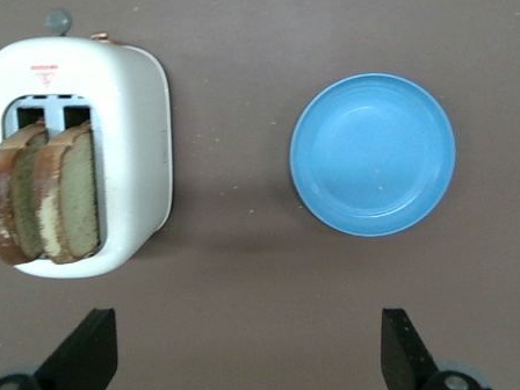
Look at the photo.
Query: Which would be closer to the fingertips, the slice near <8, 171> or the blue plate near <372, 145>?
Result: slice
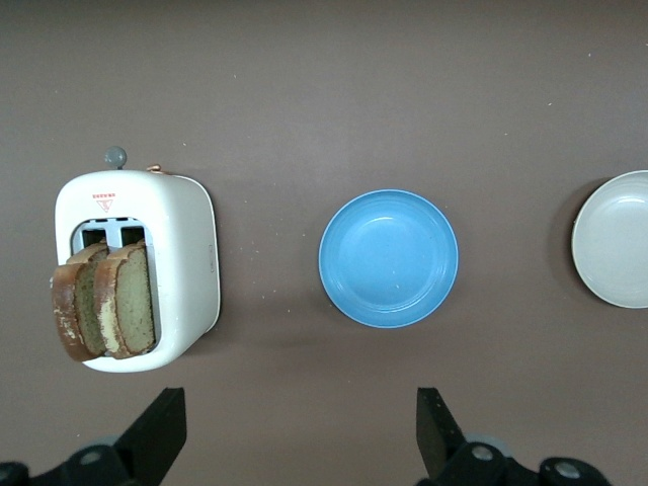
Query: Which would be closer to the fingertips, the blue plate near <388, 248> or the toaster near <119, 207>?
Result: toaster
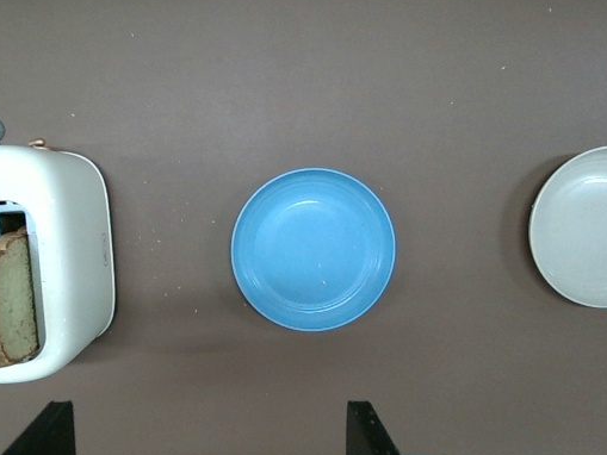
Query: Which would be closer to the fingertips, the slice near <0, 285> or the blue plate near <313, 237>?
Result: slice
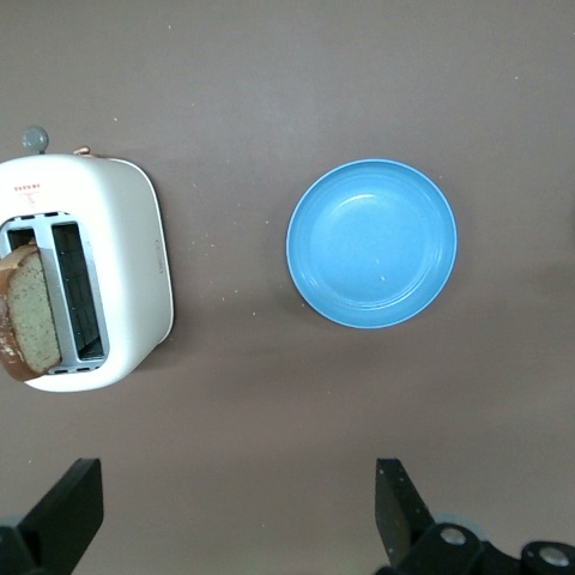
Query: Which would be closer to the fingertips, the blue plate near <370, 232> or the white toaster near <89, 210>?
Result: white toaster
